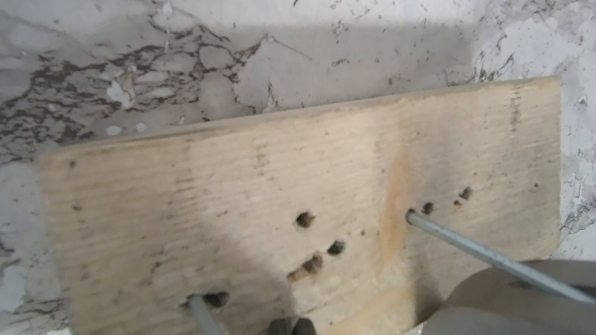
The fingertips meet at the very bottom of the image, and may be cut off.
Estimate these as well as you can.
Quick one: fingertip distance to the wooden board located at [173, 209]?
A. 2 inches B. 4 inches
A
